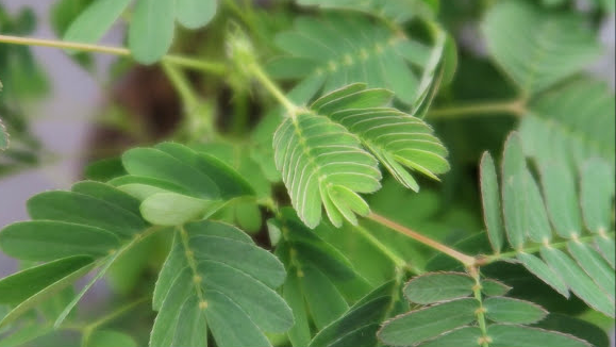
the leaf stem at [423, 240] z-depth: 3.6 in
line length the surface at [495, 178] to the leaf stem at [423, 240]: 0.4 in
the surface at [364, 182] observed depth: 3.4 in
camera-to-surface at [537, 336] distance: 3.4 in
the surface at [373, 4] / the surface at [537, 336] distance: 2.0 in
depth reading for the surface at [373, 4]: 4.6 in
range to the surface at [495, 178]: 3.6 in
